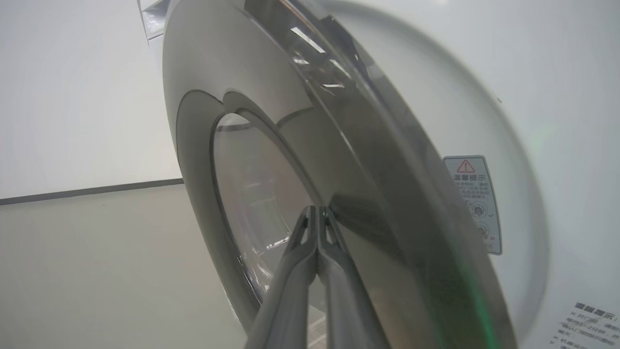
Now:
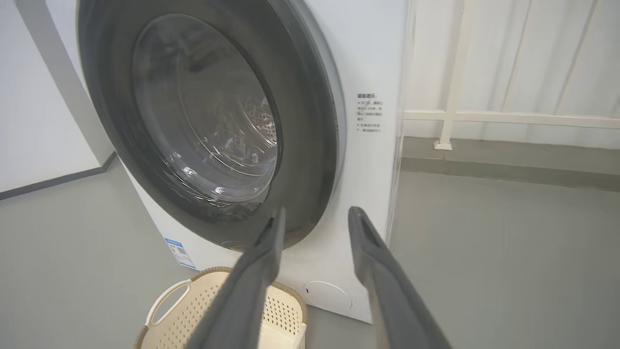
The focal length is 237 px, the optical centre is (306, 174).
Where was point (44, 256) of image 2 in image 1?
[125, 266]
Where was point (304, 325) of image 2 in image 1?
out of view
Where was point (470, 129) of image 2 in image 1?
out of view
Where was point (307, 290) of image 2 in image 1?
out of view
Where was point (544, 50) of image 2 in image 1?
out of view
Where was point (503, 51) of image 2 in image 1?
out of view
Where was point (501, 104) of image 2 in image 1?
out of view
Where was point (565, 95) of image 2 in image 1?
out of view
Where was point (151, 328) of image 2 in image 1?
out of view
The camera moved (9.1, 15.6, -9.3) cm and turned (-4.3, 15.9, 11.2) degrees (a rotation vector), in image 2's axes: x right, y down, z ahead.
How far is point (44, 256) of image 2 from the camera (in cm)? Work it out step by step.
Same point in image 1: (125, 266)
Lens distortion: too large to triangulate
Depth ≈ 81.1 cm
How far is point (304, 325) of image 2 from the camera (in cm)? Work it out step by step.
Same point in image 1: out of view, so can't triangulate
Depth ≈ 37.7 cm
